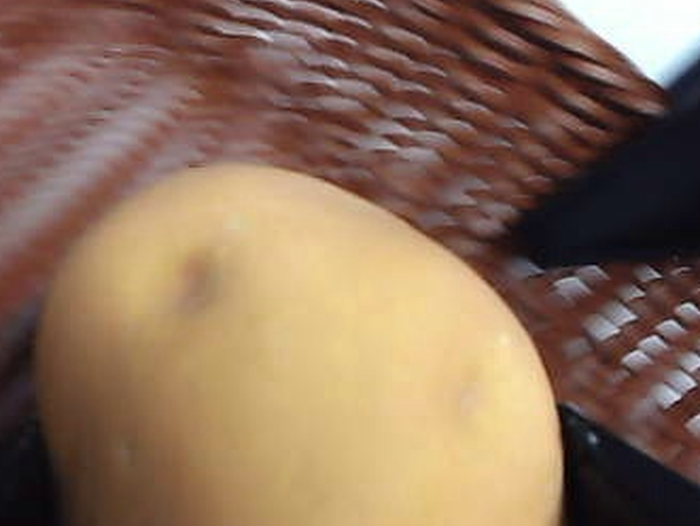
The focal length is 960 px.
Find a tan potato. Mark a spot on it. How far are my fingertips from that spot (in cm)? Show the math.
Where the fingertips would meet: at (306, 442), depth: about 13.3 cm
Tan potato: at (312, 461), depth: about 9.1 cm
Forward = object depth - fingertip depth = 9.1 - 13.3 = -4.2 cm
Right of the fingertips: about 0.1 cm
Down from the fingertips: about -0.7 cm
Straight-line distance = sqrt(forward^2 + right^2 + down^2) = sqrt((-4.2)^2 + 0.1^2 + (-0.7)^2) = 4.3 cm
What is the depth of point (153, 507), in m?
0.09
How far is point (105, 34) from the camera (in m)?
0.25
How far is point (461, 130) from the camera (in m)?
0.24
